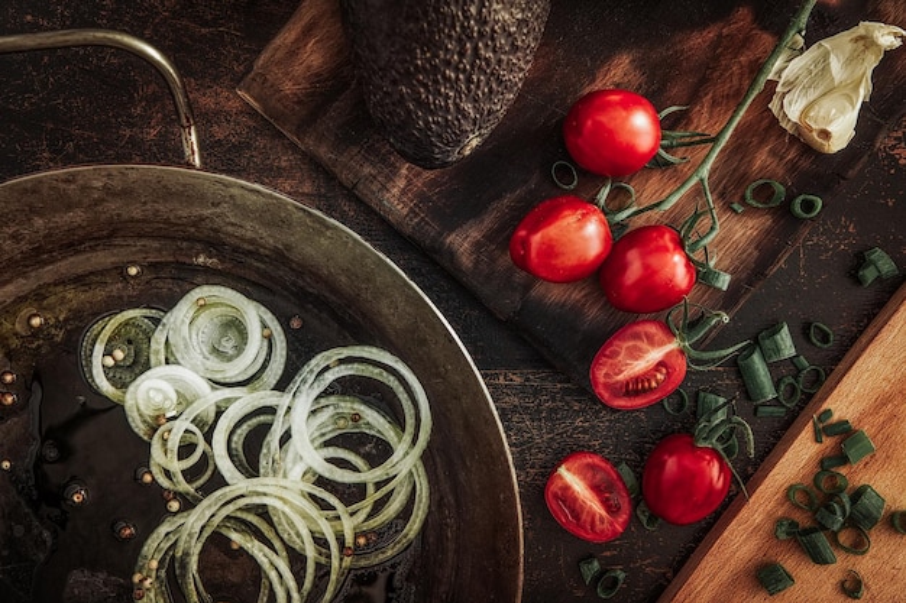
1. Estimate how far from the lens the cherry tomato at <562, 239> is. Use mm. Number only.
398
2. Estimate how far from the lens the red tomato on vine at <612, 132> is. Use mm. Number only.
398
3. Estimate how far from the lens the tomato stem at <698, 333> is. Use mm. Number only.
414
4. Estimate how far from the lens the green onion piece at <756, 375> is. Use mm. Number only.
432
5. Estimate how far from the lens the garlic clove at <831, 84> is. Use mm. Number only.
402
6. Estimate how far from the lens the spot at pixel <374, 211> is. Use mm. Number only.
423
